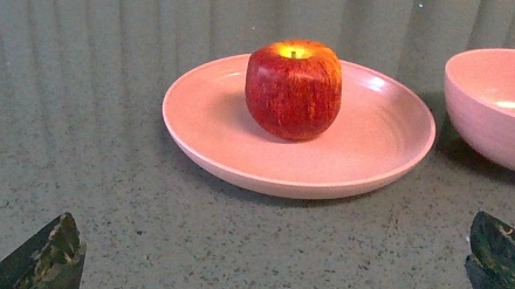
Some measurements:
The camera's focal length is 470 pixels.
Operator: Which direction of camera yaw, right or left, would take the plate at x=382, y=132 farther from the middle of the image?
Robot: left
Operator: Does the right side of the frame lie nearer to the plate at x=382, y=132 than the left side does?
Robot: yes
